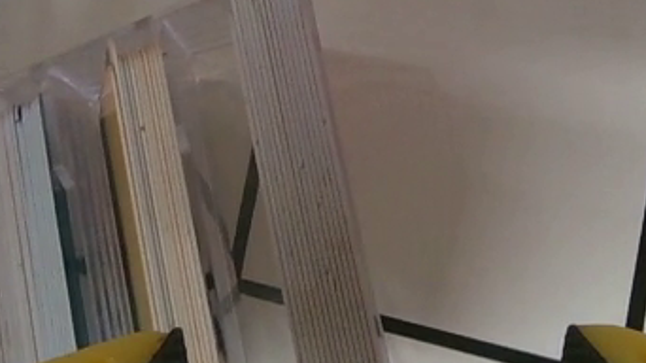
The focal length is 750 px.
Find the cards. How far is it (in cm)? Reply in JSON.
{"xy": [320, 256], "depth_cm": 12.1}
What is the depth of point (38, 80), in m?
0.16
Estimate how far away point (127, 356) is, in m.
0.08
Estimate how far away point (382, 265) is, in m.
0.19
